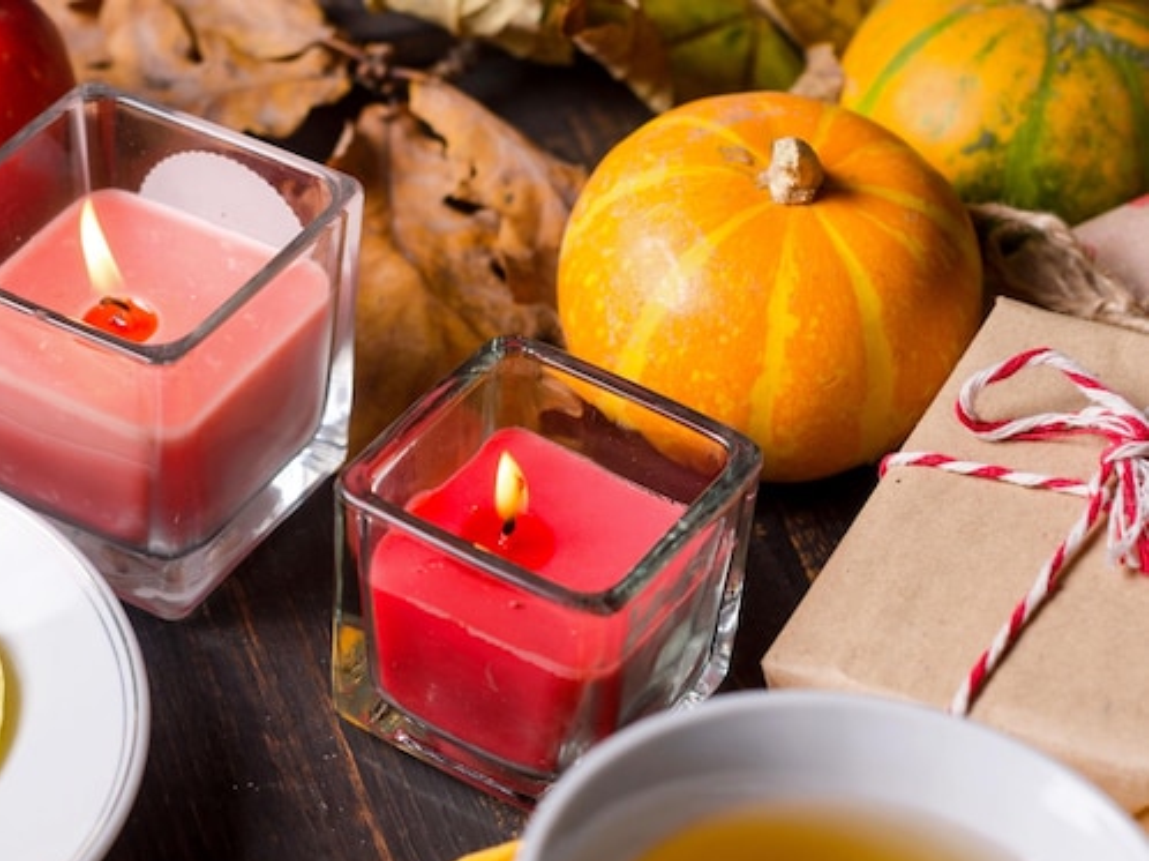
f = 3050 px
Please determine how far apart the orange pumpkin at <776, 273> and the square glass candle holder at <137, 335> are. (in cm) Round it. 12cm
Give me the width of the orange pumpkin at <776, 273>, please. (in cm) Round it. 8cm
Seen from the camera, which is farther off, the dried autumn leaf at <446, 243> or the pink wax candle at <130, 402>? the dried autumn leaf
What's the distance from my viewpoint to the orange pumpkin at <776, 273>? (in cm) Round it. 56cm
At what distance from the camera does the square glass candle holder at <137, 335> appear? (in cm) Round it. 55cm
